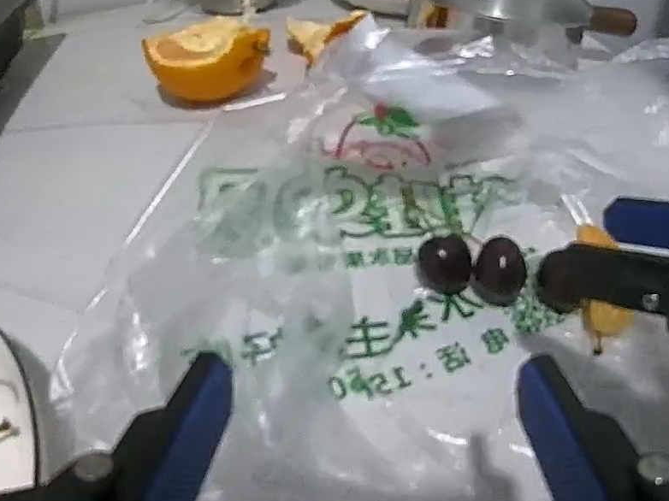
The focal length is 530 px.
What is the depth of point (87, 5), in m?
0.53
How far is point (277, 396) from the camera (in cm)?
19.6
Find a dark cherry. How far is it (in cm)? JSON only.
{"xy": [442, 260], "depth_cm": 23.3}
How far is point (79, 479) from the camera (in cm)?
6.9
